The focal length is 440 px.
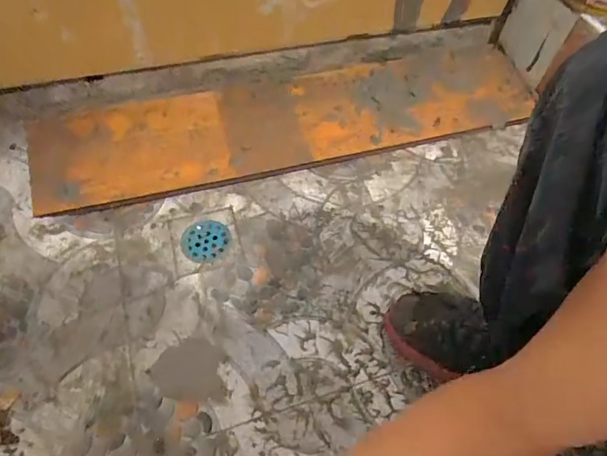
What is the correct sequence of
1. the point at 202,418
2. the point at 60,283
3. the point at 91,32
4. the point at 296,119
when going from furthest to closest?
1. the point at 296,119
2. the point at 91,32
3. the point at 60,283
4. the point at 202,418

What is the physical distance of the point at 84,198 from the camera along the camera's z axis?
678mm

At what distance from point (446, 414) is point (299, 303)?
306mm

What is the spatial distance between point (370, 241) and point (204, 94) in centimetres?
37.3

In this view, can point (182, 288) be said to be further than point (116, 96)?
No

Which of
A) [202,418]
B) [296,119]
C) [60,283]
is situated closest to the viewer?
[202,418]

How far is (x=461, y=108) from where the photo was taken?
0.828 m

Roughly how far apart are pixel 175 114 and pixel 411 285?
1.532 ft

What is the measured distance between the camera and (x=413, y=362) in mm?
584

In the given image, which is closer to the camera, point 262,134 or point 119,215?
point 119,215

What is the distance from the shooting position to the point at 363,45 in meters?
0.819

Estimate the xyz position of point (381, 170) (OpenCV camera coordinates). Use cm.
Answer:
(13.4, -9.8, 76.3)

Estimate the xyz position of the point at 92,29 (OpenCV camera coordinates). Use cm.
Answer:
(-31.1, -29.2, 65.5)

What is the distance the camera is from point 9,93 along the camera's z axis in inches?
26.47

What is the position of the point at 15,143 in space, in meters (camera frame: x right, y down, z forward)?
(-0.469, -0.137, 0.719)

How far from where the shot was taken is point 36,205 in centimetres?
66.2

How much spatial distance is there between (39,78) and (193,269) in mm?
375

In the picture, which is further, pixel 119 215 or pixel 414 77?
pixel 414 77

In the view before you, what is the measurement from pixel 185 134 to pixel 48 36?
229 millimetres

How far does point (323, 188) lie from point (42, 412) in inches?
19.46

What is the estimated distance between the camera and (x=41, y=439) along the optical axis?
0.504 metres

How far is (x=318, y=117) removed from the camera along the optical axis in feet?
2.590

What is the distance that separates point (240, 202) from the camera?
71.0 centimetres
